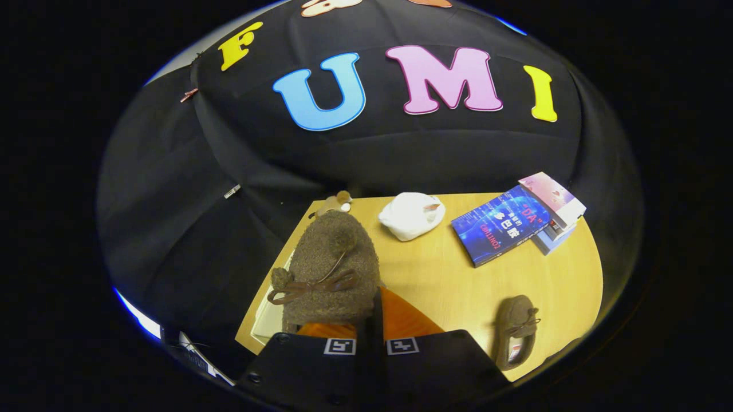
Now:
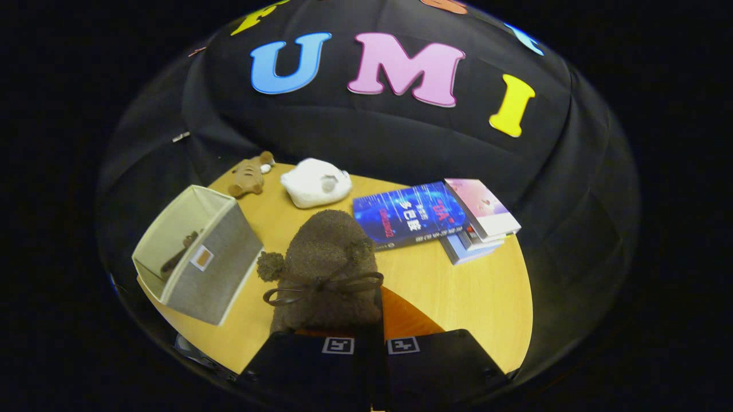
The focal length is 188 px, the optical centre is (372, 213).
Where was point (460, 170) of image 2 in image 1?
[523, 167]
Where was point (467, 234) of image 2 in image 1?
[551, 228]
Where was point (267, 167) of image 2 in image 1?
[347, 206]
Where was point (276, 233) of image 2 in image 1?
[395, 267]
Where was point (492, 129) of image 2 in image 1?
[536, 120]
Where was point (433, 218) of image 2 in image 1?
[525, 222]
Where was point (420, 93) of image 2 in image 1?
[471, 103]
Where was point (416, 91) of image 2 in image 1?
[467, 102]
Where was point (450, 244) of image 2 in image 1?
[541, 239]
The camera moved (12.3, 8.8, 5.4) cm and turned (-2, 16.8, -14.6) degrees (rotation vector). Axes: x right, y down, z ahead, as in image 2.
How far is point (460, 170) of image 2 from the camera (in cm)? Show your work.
Match in image 1: (523, 167)
Lens distortion: too large to triangulate
Depth by eye: about 67.3 cm
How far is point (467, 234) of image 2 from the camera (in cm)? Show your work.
Match in image 1: (551, 228)
Lens distortion: too large to triangulate
Depth by eye: about 40.6 cm
